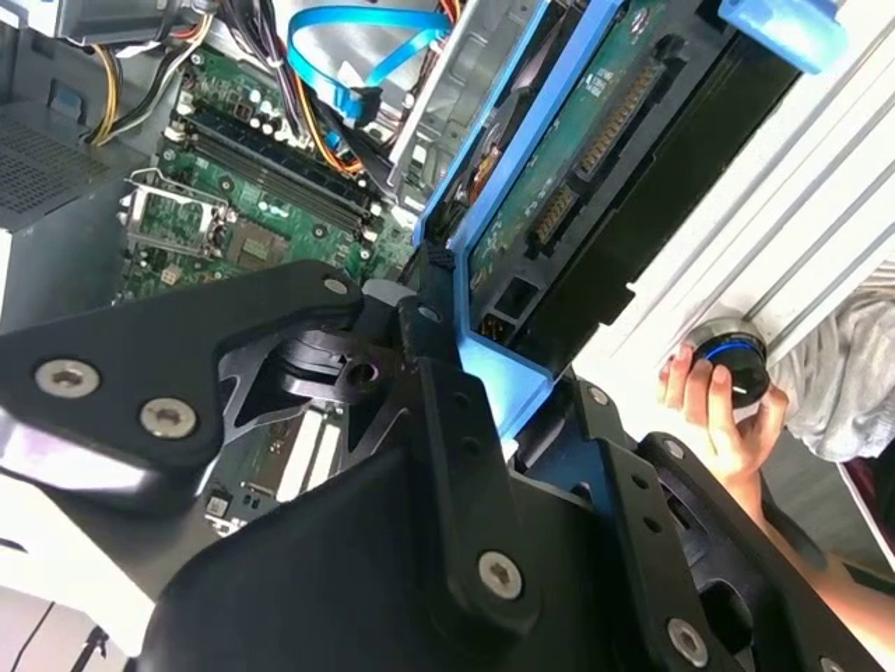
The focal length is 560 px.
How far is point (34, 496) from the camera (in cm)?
6.0
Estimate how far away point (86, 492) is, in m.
0.061
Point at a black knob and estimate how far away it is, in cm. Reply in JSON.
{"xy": [729, 342], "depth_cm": 45.9}
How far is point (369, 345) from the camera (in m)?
0.112
